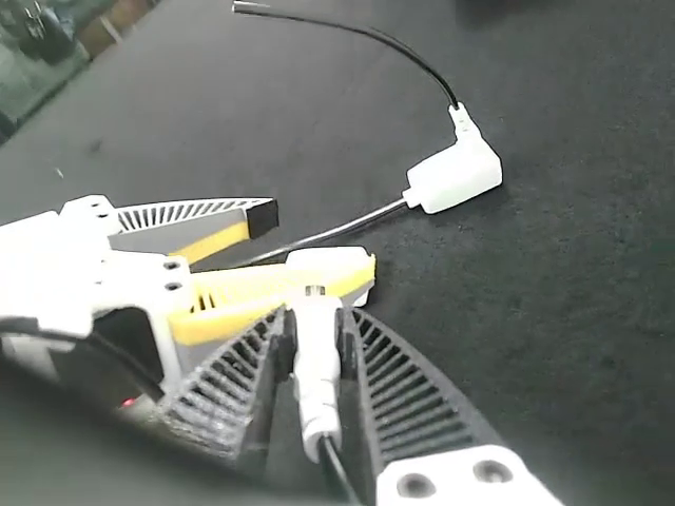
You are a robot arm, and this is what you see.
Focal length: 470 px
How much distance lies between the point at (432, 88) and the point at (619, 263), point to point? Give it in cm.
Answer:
Close to 17.3 centimetres.
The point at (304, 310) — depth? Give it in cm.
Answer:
Approximately 12.7 centimetres.
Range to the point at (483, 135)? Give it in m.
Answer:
0.297 metres.
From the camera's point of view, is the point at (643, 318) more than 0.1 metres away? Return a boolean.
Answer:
True
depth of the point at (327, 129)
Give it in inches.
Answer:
The camera is 13.6 inches from the point at (327, 129).
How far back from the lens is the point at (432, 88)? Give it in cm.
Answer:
It's 33.3 centimetres away.
